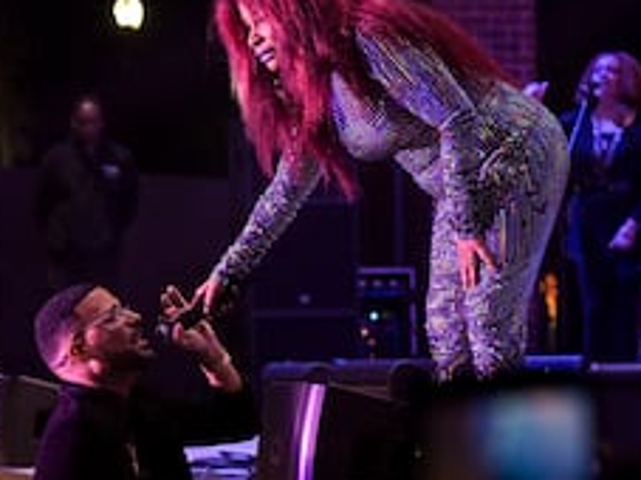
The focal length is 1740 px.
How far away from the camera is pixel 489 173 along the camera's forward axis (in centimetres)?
362

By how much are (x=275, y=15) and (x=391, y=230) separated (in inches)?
249

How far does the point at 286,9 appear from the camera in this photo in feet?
11.9

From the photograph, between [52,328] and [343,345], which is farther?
[343,345]

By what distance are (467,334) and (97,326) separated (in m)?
0.79

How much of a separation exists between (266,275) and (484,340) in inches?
184

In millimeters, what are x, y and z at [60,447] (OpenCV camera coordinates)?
(-526, 421, 3487)

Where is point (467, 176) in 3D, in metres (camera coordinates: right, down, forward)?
(0.30, -0.13, 3.61)

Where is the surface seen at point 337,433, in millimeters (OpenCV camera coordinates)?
(37, 414, 3731)

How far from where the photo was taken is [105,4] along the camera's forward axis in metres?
12.4

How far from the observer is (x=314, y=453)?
3.71 m

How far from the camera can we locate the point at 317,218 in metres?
8.42

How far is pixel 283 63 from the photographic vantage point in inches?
145

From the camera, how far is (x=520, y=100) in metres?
3.73

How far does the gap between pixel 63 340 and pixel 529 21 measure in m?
6.20

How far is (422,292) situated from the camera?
9159 mm

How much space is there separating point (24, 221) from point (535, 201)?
26.8ft

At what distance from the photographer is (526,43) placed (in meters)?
9.57

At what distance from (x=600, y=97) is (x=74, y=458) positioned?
427cm

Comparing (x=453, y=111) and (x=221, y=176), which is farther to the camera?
(x=221, y=176)

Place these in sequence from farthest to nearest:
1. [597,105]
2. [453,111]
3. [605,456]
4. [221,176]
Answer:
[221,176] → [597,105] → [453,111] → [605,456]

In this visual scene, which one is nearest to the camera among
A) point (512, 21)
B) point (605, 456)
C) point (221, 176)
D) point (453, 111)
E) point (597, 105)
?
point (605, 456)

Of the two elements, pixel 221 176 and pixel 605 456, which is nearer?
pixel 605 456
